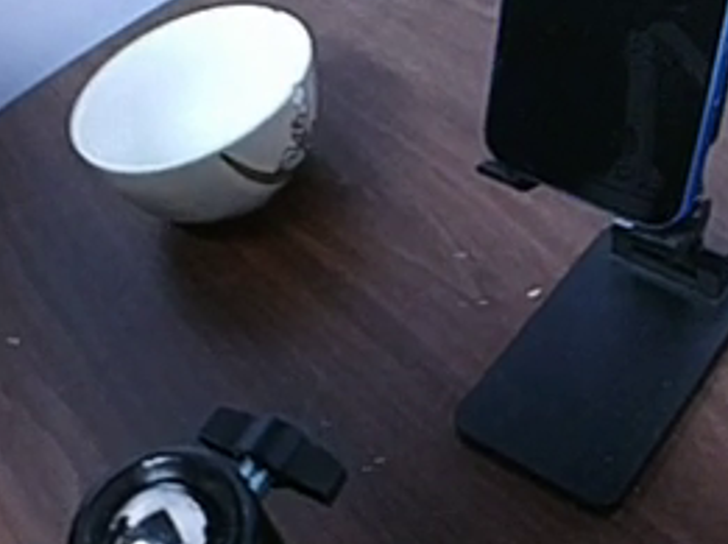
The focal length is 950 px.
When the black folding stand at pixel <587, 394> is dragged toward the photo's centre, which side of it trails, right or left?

right

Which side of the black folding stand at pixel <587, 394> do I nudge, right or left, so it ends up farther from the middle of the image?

left

